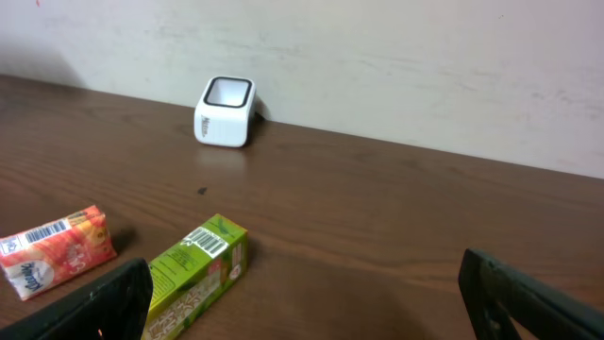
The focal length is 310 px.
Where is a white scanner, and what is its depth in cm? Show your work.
Position in the image: (225, 105)
Opposite edges: (196, 108), (252, 114)
Size in the image = sqrt((252 - 196)^2 + (114 - 108)^2) = 56 px
Physical size: about 8.8 cm
Depth = focal length * physical size / size in the image = 310 * 8.8 / 56 = 48.7 cm
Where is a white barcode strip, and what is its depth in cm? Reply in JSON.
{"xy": [206, 240], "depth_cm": 24.5}
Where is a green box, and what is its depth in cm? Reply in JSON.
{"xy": [198, 268], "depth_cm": 22.1}
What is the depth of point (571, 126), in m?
0.496
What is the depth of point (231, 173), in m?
0.439
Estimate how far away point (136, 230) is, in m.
0.326
